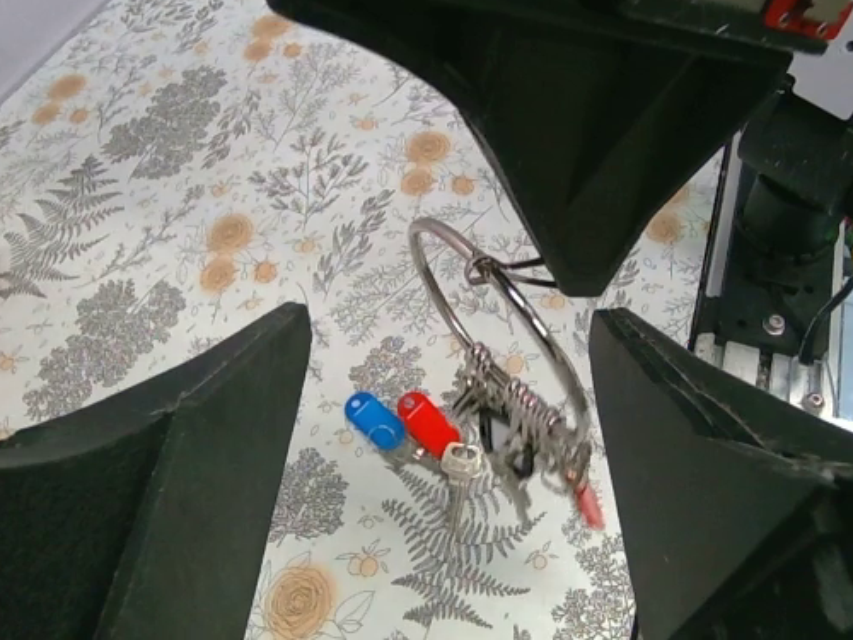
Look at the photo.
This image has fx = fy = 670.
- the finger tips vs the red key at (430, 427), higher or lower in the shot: higher
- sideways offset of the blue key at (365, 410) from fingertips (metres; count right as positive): -0.060
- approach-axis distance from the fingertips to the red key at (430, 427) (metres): 0.097
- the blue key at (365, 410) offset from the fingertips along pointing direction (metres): 0.112
